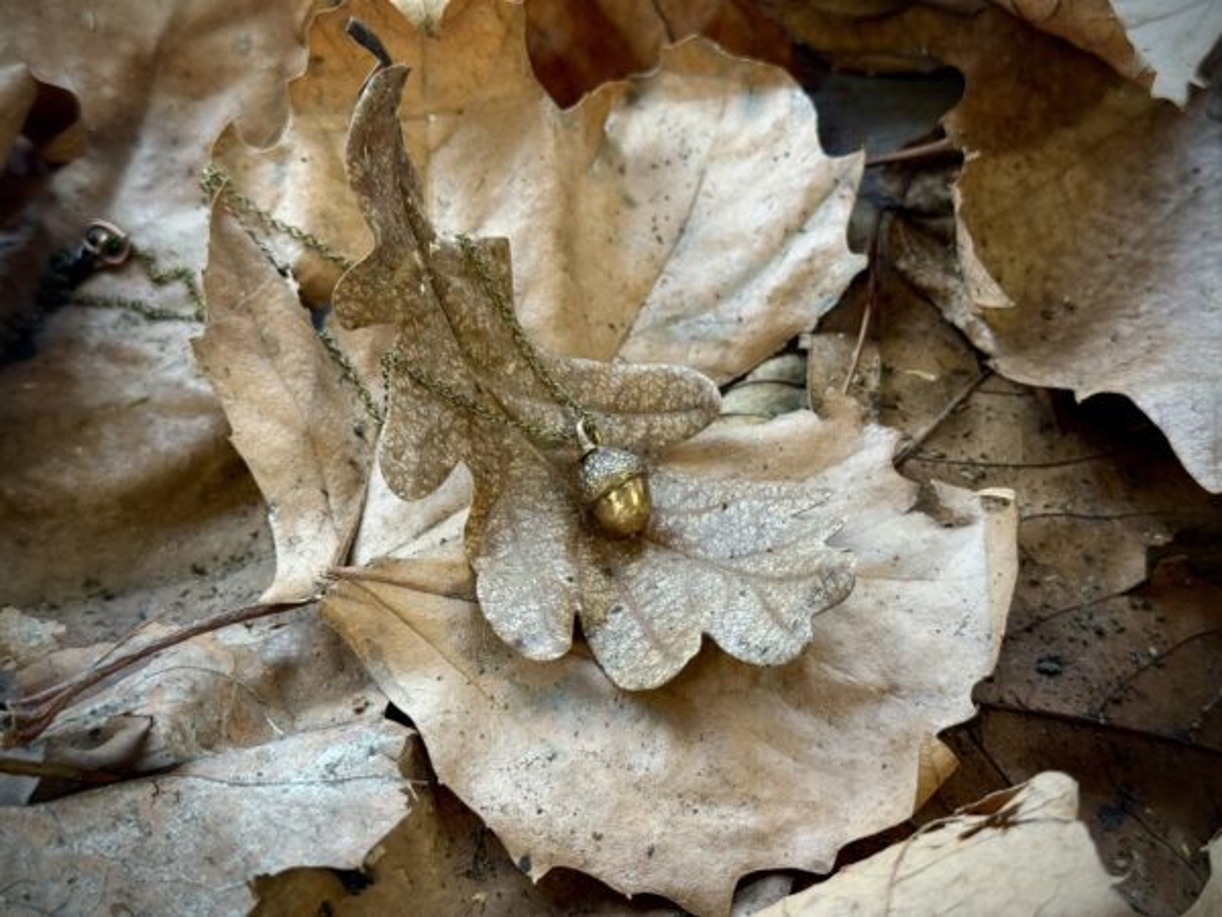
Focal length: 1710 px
Of the two, the dry oak leaf at (532, 483) and the thin stick at (868, 304), the one nearest the camera is the dry oak leaf.
Physically, the bronze acorn pendant is about 1.8cm in length.
Measured across, the bronze acorn pendant comes to 1.0cm.
